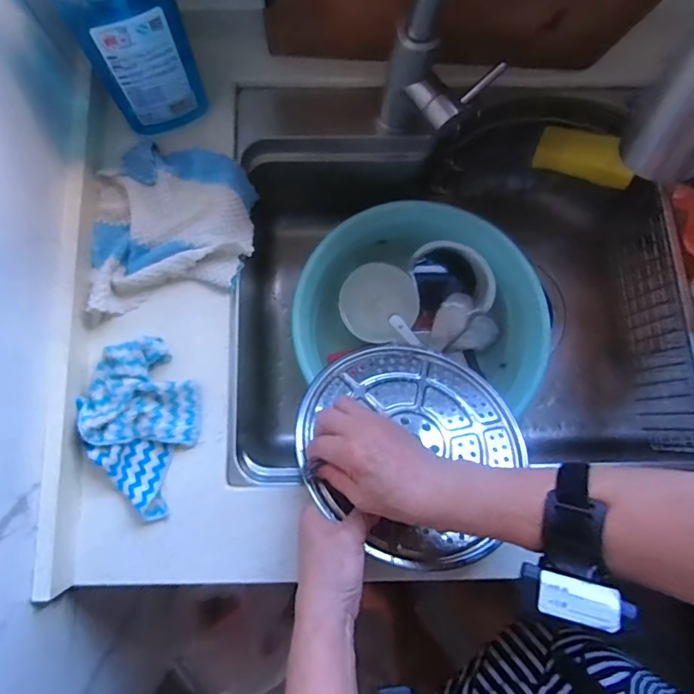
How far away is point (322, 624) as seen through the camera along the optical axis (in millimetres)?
389

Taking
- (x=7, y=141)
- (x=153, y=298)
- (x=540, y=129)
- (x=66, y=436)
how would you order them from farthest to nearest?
(x=540, y=129) > (x=153, y=298) > (x=66, y=436) > (x=7, y=141)

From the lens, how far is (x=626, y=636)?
70.2 centimetres

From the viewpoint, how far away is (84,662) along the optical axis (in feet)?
1.744

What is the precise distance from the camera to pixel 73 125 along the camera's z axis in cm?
46.4

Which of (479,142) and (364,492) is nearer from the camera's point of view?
(364,492)

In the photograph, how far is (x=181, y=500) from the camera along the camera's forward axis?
486 millimetres

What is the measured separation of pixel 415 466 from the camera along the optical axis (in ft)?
1.333

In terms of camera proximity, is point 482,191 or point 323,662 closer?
point 323,662

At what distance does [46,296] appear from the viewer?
44.8 centimetres

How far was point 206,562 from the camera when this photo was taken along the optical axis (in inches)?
18.90

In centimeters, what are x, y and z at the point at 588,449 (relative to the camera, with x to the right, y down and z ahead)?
(33.7, 14.1, 72.4)

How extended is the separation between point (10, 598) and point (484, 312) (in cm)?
60.5

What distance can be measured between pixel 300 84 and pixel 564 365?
0.547 meters

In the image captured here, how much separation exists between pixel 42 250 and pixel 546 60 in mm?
543

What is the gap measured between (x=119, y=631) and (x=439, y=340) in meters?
0.555

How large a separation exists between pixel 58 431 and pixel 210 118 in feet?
1.205

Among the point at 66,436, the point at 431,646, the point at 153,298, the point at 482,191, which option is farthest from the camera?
the point at 431,646

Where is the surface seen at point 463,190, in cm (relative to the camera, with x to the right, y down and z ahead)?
(16.7, -22.9, 71.6)

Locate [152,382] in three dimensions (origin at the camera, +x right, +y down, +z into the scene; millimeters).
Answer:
(-193, 34, 479)

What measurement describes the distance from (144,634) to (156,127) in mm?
667

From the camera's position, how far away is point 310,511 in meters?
0.451

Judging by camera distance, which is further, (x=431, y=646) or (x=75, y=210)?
(x=431, y=646)
